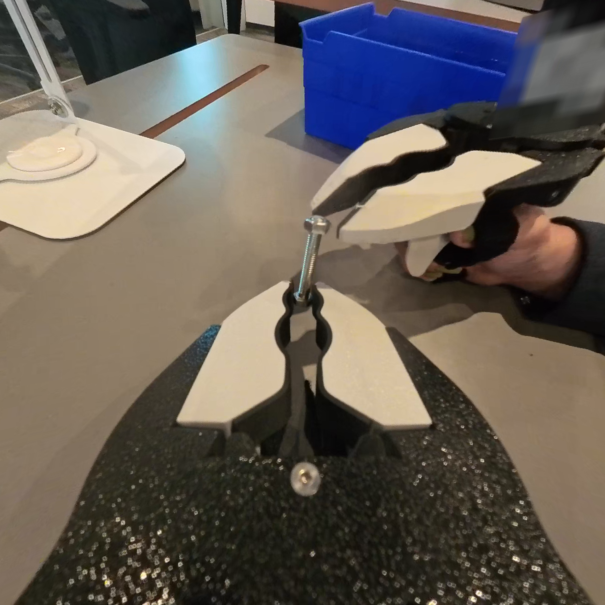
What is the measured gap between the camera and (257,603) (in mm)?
36

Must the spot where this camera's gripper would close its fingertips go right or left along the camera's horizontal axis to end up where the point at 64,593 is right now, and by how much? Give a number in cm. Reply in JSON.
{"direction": "left", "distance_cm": 3.6}

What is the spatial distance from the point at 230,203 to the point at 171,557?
260 mm

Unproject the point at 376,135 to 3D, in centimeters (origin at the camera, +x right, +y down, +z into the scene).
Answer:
(4.0, -9.1, 13.9)

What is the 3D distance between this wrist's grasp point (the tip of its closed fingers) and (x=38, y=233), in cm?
22.9

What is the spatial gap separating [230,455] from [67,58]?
3457mm

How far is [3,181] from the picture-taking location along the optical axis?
237mm

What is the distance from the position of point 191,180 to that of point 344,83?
19.8cm

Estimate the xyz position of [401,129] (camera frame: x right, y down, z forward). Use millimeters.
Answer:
(56, -97, 142)

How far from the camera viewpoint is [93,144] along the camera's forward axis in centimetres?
27.5

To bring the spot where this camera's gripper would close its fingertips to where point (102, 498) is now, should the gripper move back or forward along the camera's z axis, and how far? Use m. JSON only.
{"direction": "back", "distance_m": 0.094}

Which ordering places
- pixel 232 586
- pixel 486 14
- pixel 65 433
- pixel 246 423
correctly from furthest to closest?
1. pixel 486 14
2. pixel 65 433
3. pixel 246 423
4. pixel 232 586

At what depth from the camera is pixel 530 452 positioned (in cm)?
15.0

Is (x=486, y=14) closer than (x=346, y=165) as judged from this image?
No

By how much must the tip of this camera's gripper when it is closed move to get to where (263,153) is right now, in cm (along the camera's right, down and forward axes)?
(-4.9, -17.5, 16.8)

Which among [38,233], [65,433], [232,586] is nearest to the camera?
[232,586]

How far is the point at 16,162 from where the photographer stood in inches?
9.52

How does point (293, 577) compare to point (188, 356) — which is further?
point (188, 356)

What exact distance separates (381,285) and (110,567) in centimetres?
20.4

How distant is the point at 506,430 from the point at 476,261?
10.7cm

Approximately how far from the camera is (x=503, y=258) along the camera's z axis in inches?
6.77

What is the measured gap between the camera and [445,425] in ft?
0.208

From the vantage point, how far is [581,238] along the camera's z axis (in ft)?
0.580

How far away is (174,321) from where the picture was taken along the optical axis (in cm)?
17.7

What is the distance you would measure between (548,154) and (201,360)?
0.170 metres

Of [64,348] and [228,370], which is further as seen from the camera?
[64,348]

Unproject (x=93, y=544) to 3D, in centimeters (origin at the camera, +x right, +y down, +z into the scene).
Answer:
(-3.6, 4.2, 4.4)
